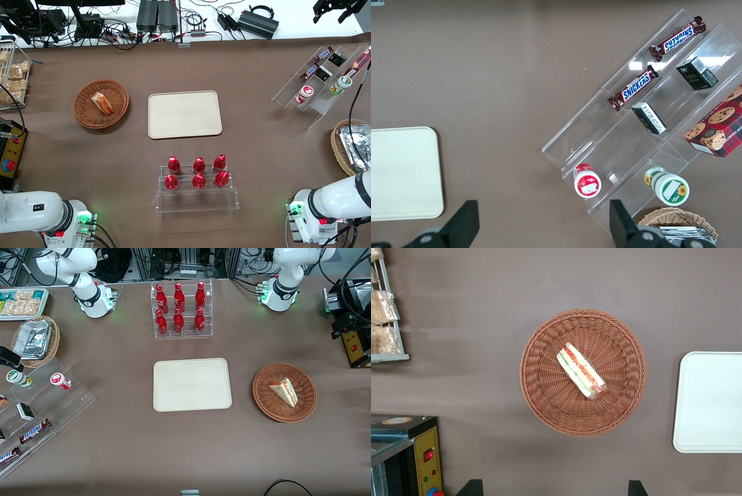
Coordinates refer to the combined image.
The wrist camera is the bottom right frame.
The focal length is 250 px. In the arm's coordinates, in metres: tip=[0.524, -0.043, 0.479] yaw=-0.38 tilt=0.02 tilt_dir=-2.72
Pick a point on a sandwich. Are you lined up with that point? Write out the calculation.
Sandwich: at (580, 371)
Spot straight below the gripper: (573, 390)
Offset right in the image ~ 0.018 m
Offset up in the image ~ 0.054 m
Image right, in the arm's axes = (cos(yaw), sin(yaw)) = (cos(-0.38), sin(-0.38)) = (0.929, -0.371)
Image up, in the arm's axes = (-sin(yaw), cos(yaw)) = (0.371, 0.929)
Move = offset right * image right + offset up * image up = 0.018 * (0.929, -0.371) + 0.054 * (0.371, 0.929) = (0.037, 0.043) m
Goal = tip + move = (0.524, -0.043) + (0.037, 0.043) = (0.561, 0.000) m
Distance to move = sqrt(0.037**2 + 0.043**2) = 0.057 m
Lined up (within 0.02 m)? 0.057 >= 0.02, so no
